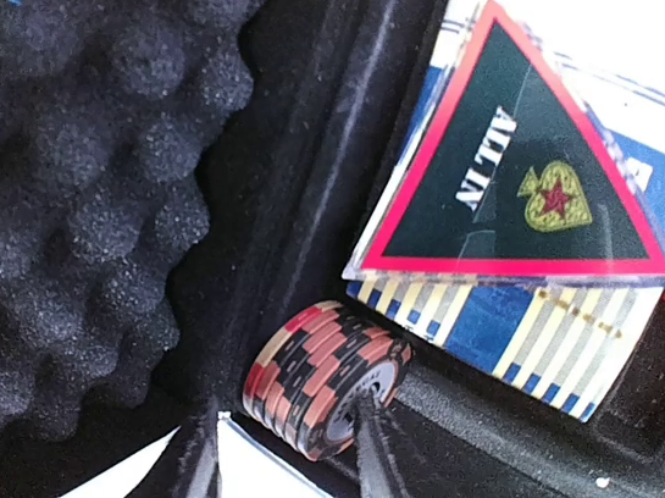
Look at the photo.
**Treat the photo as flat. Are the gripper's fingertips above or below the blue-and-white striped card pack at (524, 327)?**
below

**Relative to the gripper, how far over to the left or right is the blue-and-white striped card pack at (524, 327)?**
0.048 meters right

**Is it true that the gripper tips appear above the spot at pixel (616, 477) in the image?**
yes

